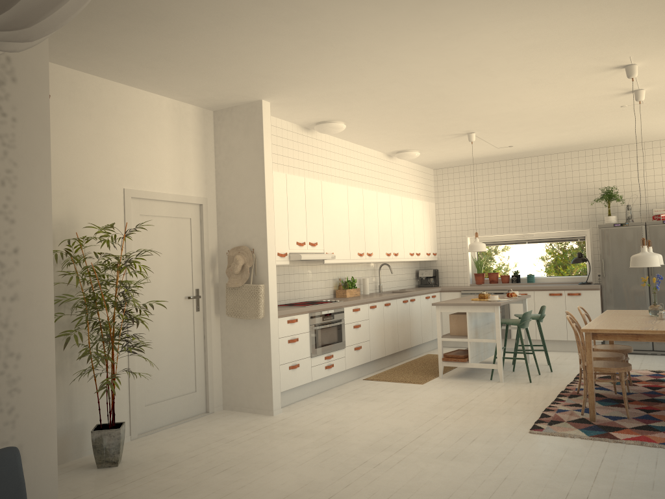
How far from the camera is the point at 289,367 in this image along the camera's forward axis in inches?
218

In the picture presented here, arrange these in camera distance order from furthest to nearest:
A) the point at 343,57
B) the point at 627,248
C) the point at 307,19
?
the point at 627,248 → the point at 343,57 → the point at 307,19

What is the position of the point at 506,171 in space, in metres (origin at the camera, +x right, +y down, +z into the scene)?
(2.74, -1.16, 9.07)

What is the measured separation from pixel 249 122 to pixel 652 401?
14.6ft

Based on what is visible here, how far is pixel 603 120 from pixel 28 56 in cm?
626

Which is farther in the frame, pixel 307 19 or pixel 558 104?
pixel 558 104

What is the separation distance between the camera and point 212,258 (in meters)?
5.53

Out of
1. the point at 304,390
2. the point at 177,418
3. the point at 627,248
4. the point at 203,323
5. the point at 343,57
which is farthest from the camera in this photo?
the point at 627,248

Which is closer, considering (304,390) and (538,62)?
(538,62)

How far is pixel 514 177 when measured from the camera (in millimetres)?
9002

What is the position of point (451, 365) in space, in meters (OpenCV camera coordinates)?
(1.35, 1.37, 6.55)

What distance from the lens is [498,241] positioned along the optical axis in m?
9.29

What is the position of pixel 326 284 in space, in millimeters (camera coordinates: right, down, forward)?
(-78, 491, 7249)

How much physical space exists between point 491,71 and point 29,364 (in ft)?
13.4

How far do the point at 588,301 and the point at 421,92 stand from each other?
4.34 metres

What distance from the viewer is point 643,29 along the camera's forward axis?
4.04 meters

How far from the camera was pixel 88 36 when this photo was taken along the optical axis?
3.77m

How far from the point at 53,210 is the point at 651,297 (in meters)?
7.13

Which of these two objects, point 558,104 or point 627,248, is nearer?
point 558,104

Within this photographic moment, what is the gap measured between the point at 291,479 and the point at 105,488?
1162 mm

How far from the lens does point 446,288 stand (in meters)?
8.95

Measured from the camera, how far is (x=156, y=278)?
4984mm

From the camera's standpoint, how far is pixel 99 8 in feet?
11.1
